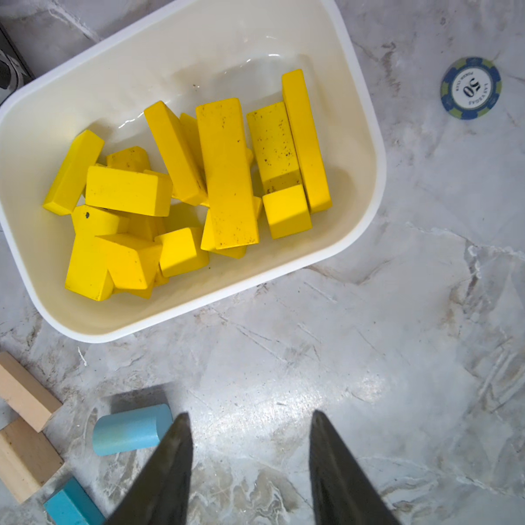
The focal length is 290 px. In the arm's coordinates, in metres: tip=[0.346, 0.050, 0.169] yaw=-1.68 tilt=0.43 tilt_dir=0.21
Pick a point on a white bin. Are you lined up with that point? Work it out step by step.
White bin: pixel (203, 51)
Spot straight below the gripper: (279, 314)
Offset right in the picture ≈ -0.053 m
Offset up in the picture ≈ 0.181 m
Picture right, in the arm's axes = (cos(yaw), sin(yaw)) = (cos(-1.68), sin(-1.68)) = (-0.109, -0.994)
Picture up, in the arm's axes = (-sin(yaw), cos(yaw)) = (0.994, -0.109)
Move = offset right × picture right + offset up × picture up = -0.053 × (-0.109, -0.994) + 0.181 × (0.994, -0.109) = (0.186, 0.033) m
Target = tip + move = (0.346, 0.050) + (0.186, 0.033) = (0.532, 0.083) m
Length of the move = √(0.186² + 0.033²) = 0.189 m
Lined up (within 0.02 m)? 0.189 ≥ 0.02, so no
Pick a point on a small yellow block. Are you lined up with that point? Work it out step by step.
Small yellow block: pixel (87, 146)
Spot straight below the gripper: (279, 314)
Offset right in the picture ≈ -0.145 m
Offset up in the picture ≈ 0.124 m
Picture right, in the arm's axes = (cos(yaw), sin(yaw)) = (cos(-1.68), sin(-1.68)) = (-0.109, -0.994)
Picture up, in the arm's axes = (-sin(yaw), cos(yaw)) = (0.994, -0.109)
Move = offset right × picture right + offset up × picture up = -0.145 × (-0.109, -0.994) + 0.124 × (0.994, -0.109) = (0.139, 0.131) m
Target = tip + move = (0.346, 0.050) + (0.139, 0.131) = (0.485, 0.181) m
Length of the move = √(0.139² + 0.131²) = 0.191 m
Lined up (within 0.02 m)? 0.191 ≥ 0.02, so no
